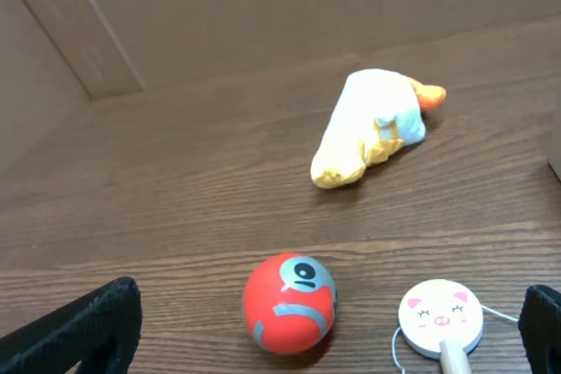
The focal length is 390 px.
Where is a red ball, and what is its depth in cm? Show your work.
Pixel: (290, 291)
Endpoints: (243, 303), (335, 303)
Size in pixels = 335 - 243 = 92 px
Actual size: about 5.4 cm
Distance = focal length * actual size / size in pixels = 390 * 5.4 / 92 = 22.9 cm
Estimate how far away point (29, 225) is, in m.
0.429
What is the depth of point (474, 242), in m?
0.284
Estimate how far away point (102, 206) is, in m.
0.426
